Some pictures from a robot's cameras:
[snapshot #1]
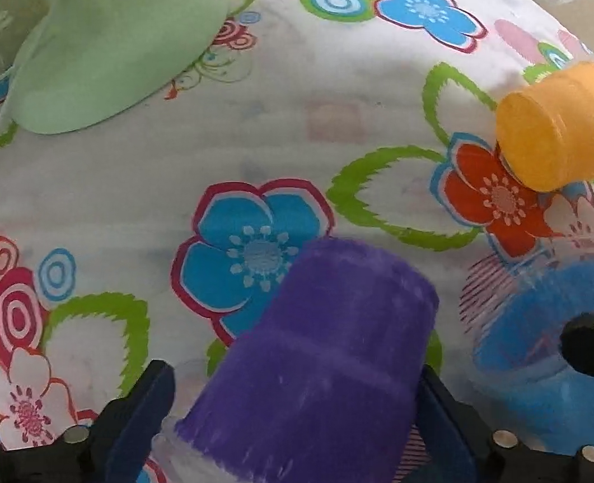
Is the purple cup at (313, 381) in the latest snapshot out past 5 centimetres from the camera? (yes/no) yes
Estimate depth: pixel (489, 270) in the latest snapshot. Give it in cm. 14.4 centimetres
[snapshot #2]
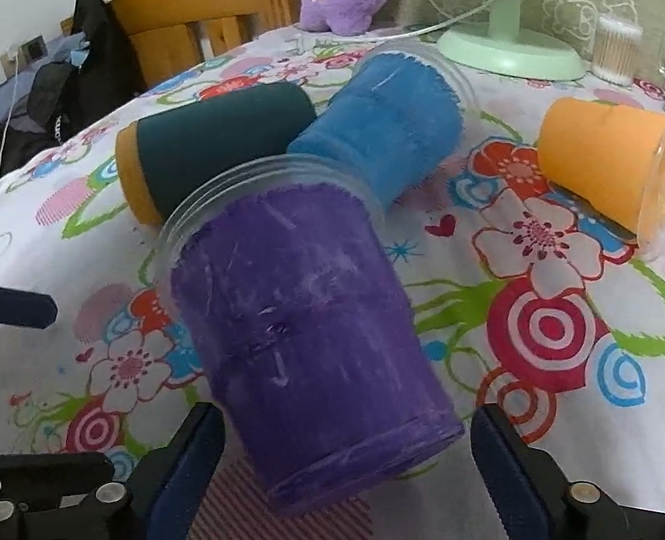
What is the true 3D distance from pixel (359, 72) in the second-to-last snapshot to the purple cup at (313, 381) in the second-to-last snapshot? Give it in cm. 16.8 centimetres
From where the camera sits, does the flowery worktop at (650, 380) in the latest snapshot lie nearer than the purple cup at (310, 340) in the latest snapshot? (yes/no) no
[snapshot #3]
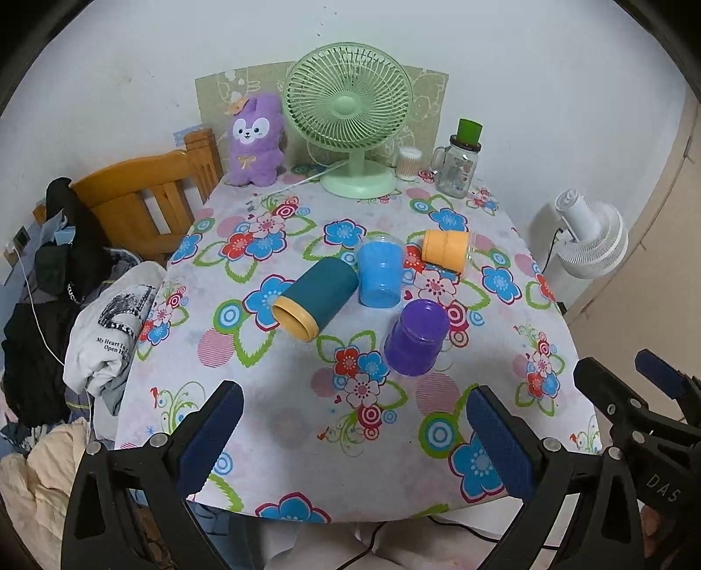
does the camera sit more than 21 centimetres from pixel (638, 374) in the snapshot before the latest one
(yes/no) no
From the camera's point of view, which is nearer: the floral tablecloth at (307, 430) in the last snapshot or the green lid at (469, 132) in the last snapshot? the floral tablecloth
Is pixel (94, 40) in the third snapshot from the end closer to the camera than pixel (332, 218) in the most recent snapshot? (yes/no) yes
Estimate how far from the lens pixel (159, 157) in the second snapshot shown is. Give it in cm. 18.8 centimetres
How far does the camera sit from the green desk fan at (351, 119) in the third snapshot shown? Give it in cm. 36.1 centimetres
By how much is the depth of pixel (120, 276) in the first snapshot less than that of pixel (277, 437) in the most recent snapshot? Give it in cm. 12.4 centimetres
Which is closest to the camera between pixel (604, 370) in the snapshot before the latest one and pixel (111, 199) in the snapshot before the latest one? pixel (604, 370) in the snapshot before the latest one
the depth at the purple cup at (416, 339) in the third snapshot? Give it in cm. 26.1 centimetres
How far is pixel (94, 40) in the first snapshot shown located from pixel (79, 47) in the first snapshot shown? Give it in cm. 1.1 centimetres
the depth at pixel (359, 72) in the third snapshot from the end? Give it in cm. 17.7 centimetres
